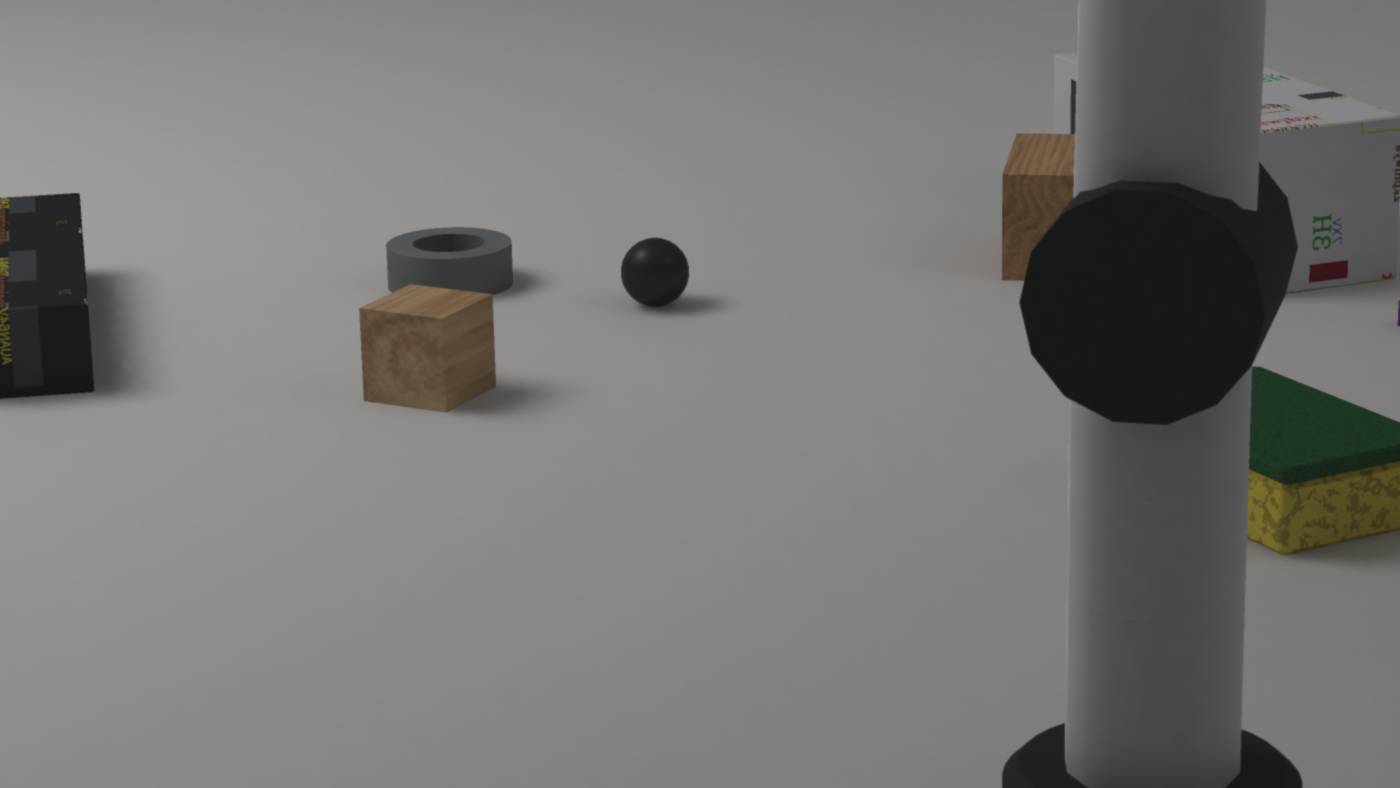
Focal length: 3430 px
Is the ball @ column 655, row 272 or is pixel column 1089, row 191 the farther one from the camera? the ball @ column 655, row 272
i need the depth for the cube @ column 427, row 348 133 cm
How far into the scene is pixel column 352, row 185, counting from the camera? 170 cm
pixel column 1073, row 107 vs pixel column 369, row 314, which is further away pixel column 1073, row 107
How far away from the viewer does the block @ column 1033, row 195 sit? 149 cm
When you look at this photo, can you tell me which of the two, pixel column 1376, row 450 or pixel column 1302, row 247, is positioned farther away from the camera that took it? pixel column 1302, row 247
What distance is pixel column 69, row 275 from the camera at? 140 cm
